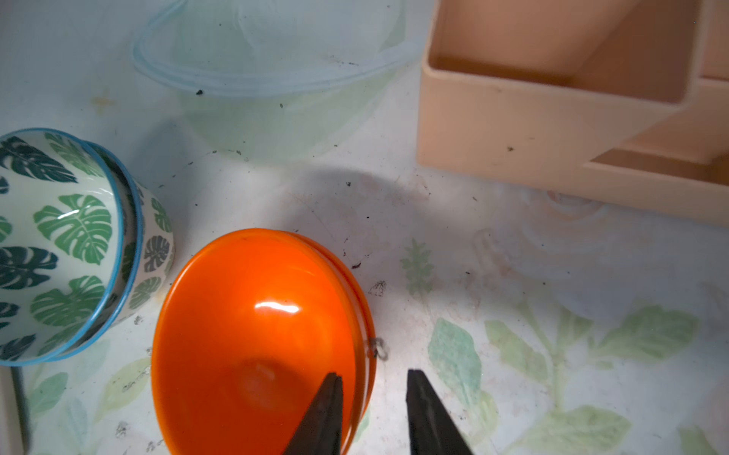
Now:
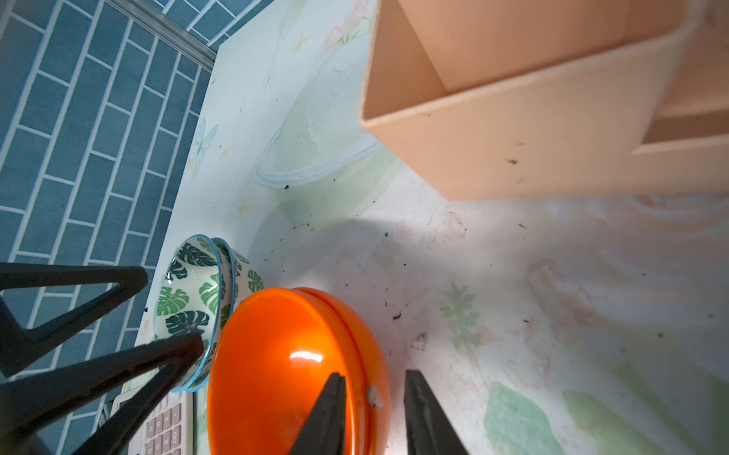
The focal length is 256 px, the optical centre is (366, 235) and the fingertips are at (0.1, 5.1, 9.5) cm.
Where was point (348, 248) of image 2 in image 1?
[299, 191]
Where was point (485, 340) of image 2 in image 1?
[435, 287]
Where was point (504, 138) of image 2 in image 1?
[524, 129]
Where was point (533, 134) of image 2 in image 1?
[547, 134]
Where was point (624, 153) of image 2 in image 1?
[577, 164]
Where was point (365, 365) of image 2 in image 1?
[367, 318]
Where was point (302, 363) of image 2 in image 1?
[269, 313]
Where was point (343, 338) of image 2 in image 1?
[350, 289]
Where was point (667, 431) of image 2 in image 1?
[537, 339]
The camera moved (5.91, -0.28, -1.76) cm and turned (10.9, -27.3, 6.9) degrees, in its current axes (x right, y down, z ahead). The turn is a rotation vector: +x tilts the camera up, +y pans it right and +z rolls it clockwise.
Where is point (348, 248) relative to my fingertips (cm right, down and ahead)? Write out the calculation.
Same point in image 1: (299, 191)
Lens distortion: small
Corrected for the turn = (299, 191) rotated by (-10.9, 27.3, -6.9) degrees = (422, 242)
Parallax in x = 422 - 348 = 74 px
Pixels from centre = 422 - 366 = 56 px
Depth = (focal length * move right - pixels from centre * move ahead) / parallax = (256 * 5.91 - 56 * (-1.76)) / 74 = (1512.96 - (-98.56)) / 74 = 1611.52 / 74 = 21.8 cm
Right of the camera = (x - centre x) * depth / focal length = (348 - 366) * 21.8 / 256 = -1.5 cm
Down from the camera = (y - centre y) * depth / focal length = (248 - 235) * 21.8 / 256 = 1.1 cm
From the fingertips = (right, down, depth) - fingertips = (-1.5, 1.1, 21.8) - (0.1, 5.1, 9.5) = (-1.6, -4.0, 12.3) cm
Would closing now pinch that exact spot? no
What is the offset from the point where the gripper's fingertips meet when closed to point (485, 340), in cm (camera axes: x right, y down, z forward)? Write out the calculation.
Same point in image 1: (435, 287)
Lens distortion: small
Corrected for the turn = (435, 287) rotated by (-10.9, 27.3, -6.9) degrees = (625, 346)
Parallax in x = 625 - 485 = 140 px
Pixels from centre = 625 - 366 = 259 px
Depth = (focal length * move right - pixels from centre * move ahead) / parallax = (256 * 5.91 - 259 * (-1.76)) / 140 = (1512.96 - (-455.84)) / 140 = 1968.8 / 140 = 14.1 cm
Right of the camera: about 6.5 cm
Down from the camera: about 5.4 cm
From the fingertips = (right, down, depth) - fingertips = (6.5, 5.4, 14.1) - (0.1, 5.1, 9.5) = (6.4, 0.3, 4.6) cm
Would closing now pinch that exact spot? no
